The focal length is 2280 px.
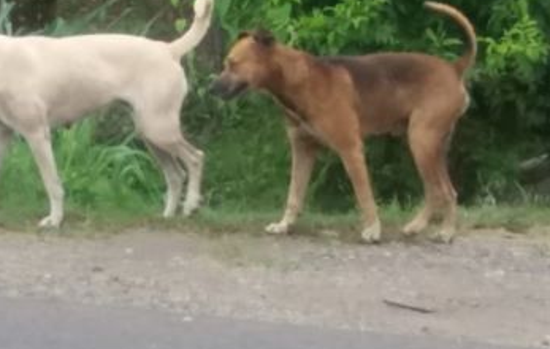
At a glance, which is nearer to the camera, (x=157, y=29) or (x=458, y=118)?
(x=458, y=118)

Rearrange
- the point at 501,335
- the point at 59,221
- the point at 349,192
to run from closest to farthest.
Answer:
the point at 501,335, the point at 59,221, the point at 349,192

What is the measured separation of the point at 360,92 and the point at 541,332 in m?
2.03

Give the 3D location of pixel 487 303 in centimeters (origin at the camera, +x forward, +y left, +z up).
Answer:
(908, -84, -51)

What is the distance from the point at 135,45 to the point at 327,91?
100cm

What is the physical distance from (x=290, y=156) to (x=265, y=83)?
2.14 meters

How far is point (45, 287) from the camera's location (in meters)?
8.97

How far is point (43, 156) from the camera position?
405 inches

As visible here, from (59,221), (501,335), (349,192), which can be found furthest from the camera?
(349,192)

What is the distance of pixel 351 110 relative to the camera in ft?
33.7

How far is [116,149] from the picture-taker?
39.9 ft

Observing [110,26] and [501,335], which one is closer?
[501,335]

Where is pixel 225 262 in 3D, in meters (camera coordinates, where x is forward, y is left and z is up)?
(9.58, 0.21, -0.37)

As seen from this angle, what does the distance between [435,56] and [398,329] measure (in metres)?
2.86

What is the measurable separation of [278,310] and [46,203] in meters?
2.43

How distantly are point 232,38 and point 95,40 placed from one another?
1.71 meters

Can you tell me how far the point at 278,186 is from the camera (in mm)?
12496

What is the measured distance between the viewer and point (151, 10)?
1408 cm

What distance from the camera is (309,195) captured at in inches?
486

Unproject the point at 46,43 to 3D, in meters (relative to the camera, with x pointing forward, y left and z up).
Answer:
(10.54, 1.06, 0.61)

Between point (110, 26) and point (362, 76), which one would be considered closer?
point (362, 76)

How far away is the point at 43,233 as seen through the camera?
33.2ft

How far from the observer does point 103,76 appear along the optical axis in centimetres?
1055
